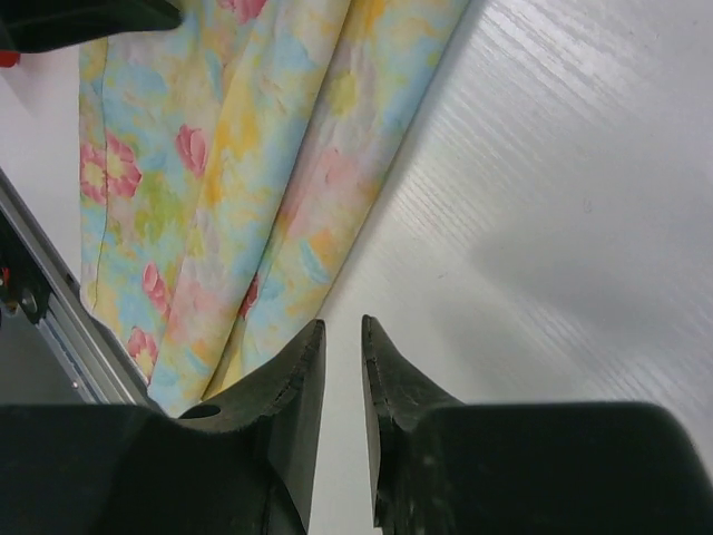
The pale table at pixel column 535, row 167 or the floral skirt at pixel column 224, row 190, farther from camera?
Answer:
the floral skirt
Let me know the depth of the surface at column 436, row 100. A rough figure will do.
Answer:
18 centimeters
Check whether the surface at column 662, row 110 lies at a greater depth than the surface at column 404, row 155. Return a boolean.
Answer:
false
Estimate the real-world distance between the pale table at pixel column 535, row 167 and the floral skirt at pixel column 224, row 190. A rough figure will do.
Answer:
16 centimeters
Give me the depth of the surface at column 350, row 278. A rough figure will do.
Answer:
22 centimeters
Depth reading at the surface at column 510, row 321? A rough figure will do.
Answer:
18 centimeters
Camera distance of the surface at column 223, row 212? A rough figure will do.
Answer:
24 centimeters
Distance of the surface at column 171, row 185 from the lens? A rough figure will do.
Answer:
29 centimeters
